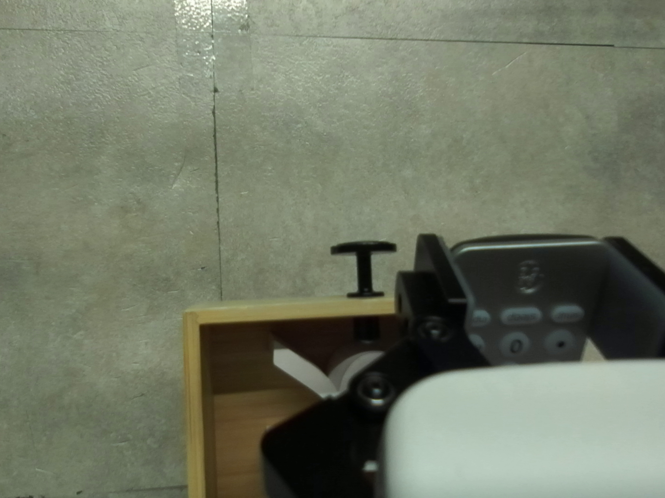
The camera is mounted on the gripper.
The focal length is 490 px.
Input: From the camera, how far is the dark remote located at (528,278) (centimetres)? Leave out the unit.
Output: 16.4
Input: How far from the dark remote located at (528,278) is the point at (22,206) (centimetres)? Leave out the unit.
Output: 31.0
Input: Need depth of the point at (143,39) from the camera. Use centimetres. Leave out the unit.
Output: 33.4
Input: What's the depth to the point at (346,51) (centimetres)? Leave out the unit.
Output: 35.9
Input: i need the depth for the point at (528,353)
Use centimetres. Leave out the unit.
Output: 17.2
